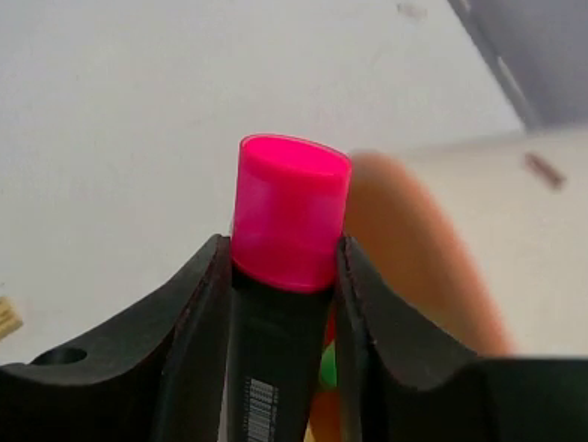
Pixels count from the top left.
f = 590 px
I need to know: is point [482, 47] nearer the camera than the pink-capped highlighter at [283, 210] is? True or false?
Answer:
false
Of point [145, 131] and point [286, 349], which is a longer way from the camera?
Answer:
point [145, 131]
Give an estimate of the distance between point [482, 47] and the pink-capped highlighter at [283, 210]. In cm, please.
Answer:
58.0
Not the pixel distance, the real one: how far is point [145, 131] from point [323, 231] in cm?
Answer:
39.6
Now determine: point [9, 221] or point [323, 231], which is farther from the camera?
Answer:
point [9, 221]
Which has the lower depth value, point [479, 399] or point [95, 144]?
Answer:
point [479, 399]
